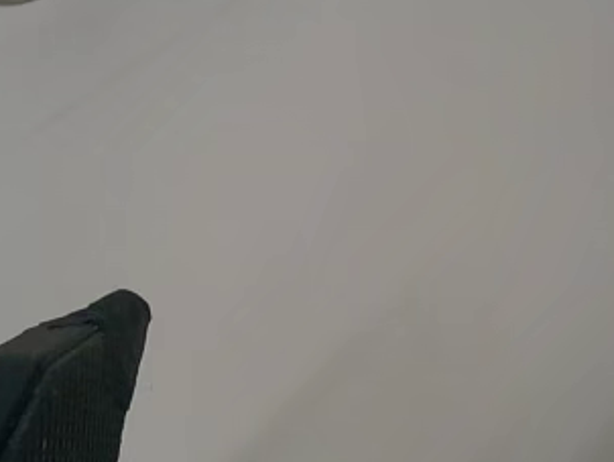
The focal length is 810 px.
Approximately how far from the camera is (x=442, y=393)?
16.9 centimetres

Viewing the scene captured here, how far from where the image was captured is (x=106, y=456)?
0.290 feet

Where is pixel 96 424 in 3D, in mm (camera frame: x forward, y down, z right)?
(86, 21, -22)

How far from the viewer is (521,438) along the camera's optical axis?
0.495ft

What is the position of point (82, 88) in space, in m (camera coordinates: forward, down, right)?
(0.300, -0.052, -0.082)

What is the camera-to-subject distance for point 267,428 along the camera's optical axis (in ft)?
0.556

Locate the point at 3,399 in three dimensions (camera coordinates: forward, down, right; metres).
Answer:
(0.070, 0.015, -0.026)

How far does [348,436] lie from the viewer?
166 millimetres

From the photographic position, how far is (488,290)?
0.620 feet

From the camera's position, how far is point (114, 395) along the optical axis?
9.2 cm

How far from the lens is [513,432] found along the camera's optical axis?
0.153 meters

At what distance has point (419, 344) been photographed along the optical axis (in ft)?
0.597
